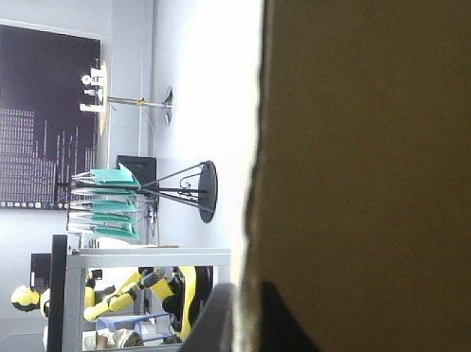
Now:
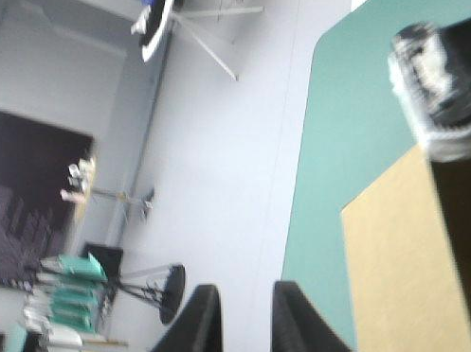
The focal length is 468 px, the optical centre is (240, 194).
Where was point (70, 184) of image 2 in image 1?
[87, 96]
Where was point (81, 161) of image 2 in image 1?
[93, 69]
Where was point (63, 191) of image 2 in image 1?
[81, 105]
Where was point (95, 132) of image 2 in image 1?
[101, 36]
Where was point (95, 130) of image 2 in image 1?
[100, 33]
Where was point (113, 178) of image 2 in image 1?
[129, 84]
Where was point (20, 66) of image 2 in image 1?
out of view
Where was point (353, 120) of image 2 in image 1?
out of view
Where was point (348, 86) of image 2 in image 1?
out of view
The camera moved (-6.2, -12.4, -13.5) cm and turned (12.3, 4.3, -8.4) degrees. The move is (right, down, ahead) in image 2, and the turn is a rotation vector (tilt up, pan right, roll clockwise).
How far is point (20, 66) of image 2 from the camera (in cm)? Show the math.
Match in image 1: out of view, so can't triangulate
Depth: about 619.0 cm
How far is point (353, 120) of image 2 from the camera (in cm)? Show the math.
Match in image 1: out of view, so can't triangulate
Depth: about 65.6 cm
